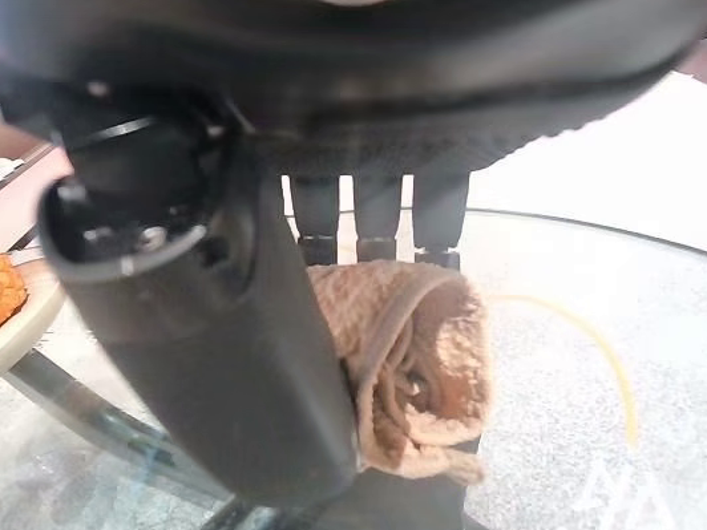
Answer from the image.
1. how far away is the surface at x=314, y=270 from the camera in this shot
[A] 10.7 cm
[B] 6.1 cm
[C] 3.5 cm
[A]
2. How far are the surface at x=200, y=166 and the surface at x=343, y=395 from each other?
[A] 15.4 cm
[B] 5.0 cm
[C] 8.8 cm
[B]
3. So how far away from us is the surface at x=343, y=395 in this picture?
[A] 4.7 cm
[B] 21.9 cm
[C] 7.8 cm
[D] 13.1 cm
[C]
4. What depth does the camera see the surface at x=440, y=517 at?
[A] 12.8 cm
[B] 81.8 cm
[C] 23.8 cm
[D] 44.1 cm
[A]
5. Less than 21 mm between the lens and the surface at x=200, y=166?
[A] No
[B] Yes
[A]
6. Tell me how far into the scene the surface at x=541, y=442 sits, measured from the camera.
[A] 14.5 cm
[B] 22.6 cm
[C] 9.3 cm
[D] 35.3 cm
[A]
